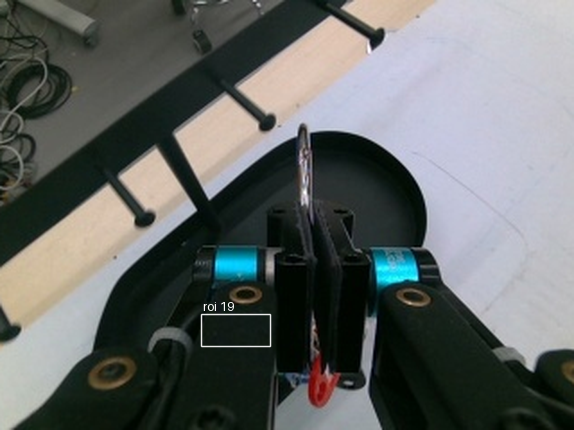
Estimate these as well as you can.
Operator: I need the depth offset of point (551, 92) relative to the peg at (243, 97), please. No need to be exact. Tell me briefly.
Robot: 21 cm more distance.
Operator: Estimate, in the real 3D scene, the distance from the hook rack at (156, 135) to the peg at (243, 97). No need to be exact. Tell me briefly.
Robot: Just about 4 cm.
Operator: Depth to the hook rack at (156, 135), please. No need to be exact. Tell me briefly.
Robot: It's roughly 18 cm from the lens.
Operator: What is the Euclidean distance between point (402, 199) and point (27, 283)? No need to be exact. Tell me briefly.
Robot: 36 cm or so.
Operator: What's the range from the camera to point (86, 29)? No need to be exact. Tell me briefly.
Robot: Depth: 134 cm.
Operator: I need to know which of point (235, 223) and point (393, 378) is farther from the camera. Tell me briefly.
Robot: Point (235, 223), by depth.
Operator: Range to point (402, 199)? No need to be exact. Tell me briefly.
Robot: Somewhere near 35 cm.
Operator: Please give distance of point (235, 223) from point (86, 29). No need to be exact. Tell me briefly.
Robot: It comes to 136 cm.
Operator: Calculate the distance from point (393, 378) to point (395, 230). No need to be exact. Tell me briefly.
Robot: Close to 28 cm.
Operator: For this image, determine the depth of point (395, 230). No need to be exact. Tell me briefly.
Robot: 34 cm from the camera.
